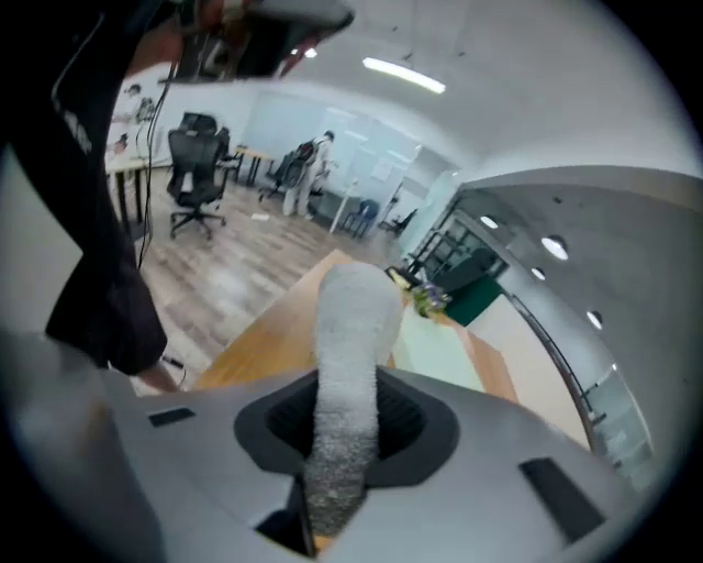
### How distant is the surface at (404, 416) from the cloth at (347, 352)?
Best guess: 0.05 m.

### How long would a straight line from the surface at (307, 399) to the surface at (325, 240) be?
approx 2.71 m

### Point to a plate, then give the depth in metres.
This photo doesn't show any plate.

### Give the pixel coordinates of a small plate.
I'd need a view that shows the small plate, and this one doesn't.

